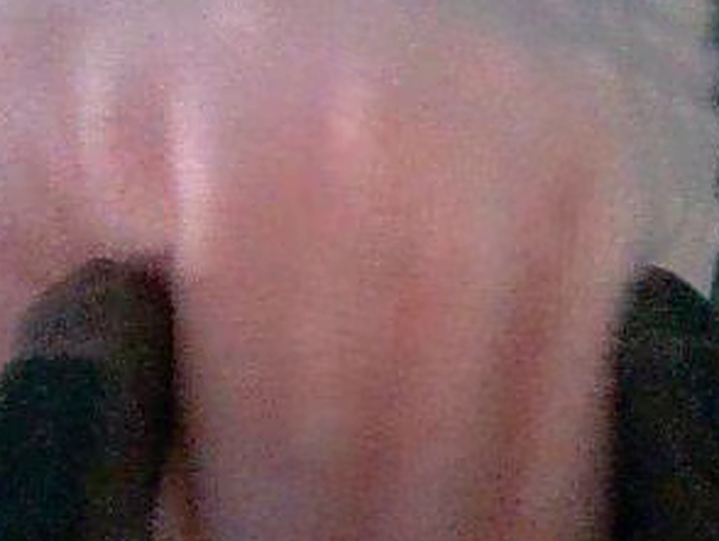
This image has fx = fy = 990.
1. Could you estimate how far the point at (x=231, y=209) is from the camera?
About 8.8 centimeters
2. Distance, the point at (x=231, y=209) to the point at (x=311, y=77)?
About 1.4 centimeters
3. Give me the direct distance from the point at (x=385, y=517) to the point at (x=375, y=42).
About 4.2 centimeters
4. What's the length of the vector from the point at (x=527, y=392) to the point at (x=624, y=167)?
About 2.4 centimeters
5. How far does the camera sit from the point at (x=527, y=392)?
About 8.6 centimeters
